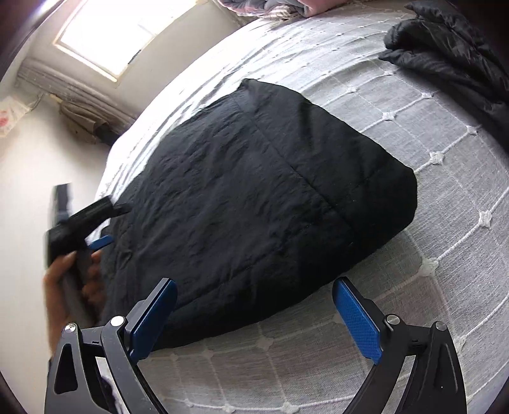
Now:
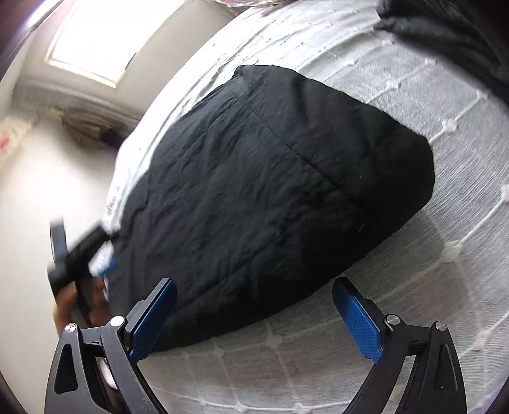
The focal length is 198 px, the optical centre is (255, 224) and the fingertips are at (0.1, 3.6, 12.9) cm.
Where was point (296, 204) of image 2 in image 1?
[296, 220]
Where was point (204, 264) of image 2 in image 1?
[203, 268]
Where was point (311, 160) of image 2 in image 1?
[312, 182]
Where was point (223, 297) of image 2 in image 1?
[222, 299]
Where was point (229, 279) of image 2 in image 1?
[229, 283]
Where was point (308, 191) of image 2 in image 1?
[307, 209]
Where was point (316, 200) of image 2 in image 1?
[314, 218]
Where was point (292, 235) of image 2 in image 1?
[291, 247]
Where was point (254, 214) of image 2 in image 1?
[256, 226]
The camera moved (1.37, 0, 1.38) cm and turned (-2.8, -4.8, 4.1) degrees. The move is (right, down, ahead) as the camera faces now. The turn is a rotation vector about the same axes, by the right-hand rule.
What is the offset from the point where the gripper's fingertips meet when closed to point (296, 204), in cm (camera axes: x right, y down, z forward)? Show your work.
Match in image 1: (296, 220)
Lens distortion: small
Corrected for the turn = (296, 220) rotated by (2.8, 4.8, -4.1) degrees = (313, 207)
Shift in x = 313 − 296 = 17 px
Pixels from centre = 313 − 255 = 58 px
Depth = (focal length × move right − pixels from centre × move ahead) ÷ shift = (198 × 1.37 − 58 × 1.38) ÷ 17 = (271.26 − 80.04) ÷ 17 = 191.22 ÷ 17 = 11.2 cm
Right of the camera = (x − centre x) × depth ÷ focal length = (296 − 255) × 11.2 ÷ 198 = 2.3 cm
Down from the camera = (y − centre y) × depth ÷ focal length = (204 − 224) × 11.2 ÷ 198 = -1.1 cm
Offset = (right, down, depth) − fingertips = (2.3, -1.1, 11.2) − (0.1, 3.6, 12.9) = (2.2, -4.7, -1.7) cm
Would closing now pinch that exact spot? no
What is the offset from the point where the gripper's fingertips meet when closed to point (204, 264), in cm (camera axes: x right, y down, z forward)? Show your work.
Match in image 1: (203, 268)
Lens distortion: small
Corrected for the turn = (203, 268) rotated by (2.8, 4.8, -4.1) degrees = (224, 260)
Shift in x = 224 − 204 = 20 px
Pixels from centre = 224 − 255 = -31 px
Depth = (focal length × move right − pixels from centre × move ahead) ÷ shift = (198 × 1.37 − (-31) × 1.38) ÷ 20 = (271.26 − (-42.78)) ÷ 20 = 314.04 ÷ 20 = 15.7 cm
Right of the camera ≈ -4.2 cm
Down from the camera ≈ 3.3 cm
Offset = (right, down, depth) − fingertips = (-4.2, 3.3, 15.7) − (0.1, 3.6, 12.9) = (-4.3, -0.3, 2.8) cm
Would closing now pinch that exact spot? no
